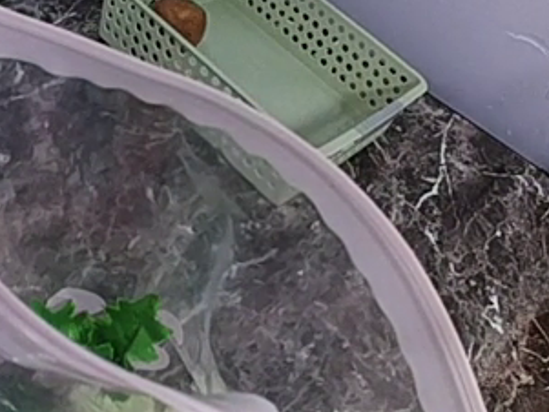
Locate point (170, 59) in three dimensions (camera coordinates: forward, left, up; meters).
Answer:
(0.552, 0.095, 0.132)

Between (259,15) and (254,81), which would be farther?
(259,15)

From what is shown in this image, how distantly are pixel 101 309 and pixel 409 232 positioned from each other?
364 mm

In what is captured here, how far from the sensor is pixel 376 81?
65.7 centimetres

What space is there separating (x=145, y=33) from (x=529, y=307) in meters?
0.460

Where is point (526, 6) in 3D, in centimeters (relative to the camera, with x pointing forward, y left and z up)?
(71.1, -31.8, 24.1)

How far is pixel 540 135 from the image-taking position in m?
0.799

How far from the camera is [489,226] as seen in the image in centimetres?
64.2

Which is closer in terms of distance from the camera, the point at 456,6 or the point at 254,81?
the point at 254,81

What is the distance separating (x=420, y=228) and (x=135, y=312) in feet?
1.220

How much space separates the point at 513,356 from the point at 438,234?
14.3 cm

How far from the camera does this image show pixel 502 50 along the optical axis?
29.87 inches

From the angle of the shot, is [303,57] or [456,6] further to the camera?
[456,6]

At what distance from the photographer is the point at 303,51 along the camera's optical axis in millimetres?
698

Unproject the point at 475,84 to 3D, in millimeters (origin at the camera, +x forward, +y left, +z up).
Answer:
(807, -273, 159)

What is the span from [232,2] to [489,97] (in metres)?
0.367

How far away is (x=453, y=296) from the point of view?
1.839ft

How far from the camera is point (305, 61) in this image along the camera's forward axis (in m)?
0.703

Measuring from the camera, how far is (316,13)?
2.194ft

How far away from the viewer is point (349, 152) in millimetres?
581

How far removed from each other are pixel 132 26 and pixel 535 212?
0.490m
